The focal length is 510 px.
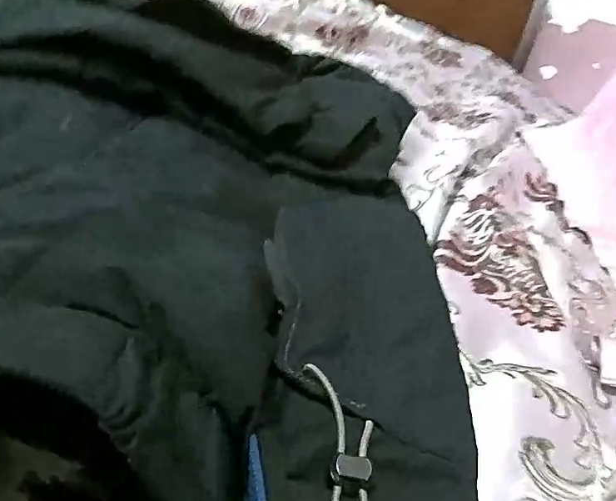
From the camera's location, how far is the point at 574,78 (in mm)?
1392

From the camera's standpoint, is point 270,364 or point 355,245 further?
point 355,245

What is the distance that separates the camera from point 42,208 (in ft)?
0.724

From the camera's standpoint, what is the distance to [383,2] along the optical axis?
1.684 meters

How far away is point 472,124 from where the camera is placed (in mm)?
741

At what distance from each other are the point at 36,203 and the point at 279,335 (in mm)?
134

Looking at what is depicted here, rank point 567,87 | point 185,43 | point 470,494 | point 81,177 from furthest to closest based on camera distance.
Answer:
point 567,87 > point 185,43 > point 81,177 > point 470,494

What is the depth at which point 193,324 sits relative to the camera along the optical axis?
18.9 cm

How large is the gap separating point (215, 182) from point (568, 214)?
52.0 cm

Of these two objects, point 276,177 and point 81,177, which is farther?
point 276,177

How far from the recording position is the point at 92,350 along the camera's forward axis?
104mm

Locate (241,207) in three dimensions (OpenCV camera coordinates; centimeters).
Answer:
(-3.7, -2.4, 28.6)

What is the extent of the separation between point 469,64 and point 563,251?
2.810ft

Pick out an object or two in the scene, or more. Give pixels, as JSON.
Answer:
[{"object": "cord lock", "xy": [352, 468]}]

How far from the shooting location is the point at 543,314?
356 millimetres

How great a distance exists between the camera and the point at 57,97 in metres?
0.358

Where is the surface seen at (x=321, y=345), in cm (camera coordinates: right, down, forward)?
(0.6, 4.0, 21.5)

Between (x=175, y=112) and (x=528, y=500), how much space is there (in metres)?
0.372
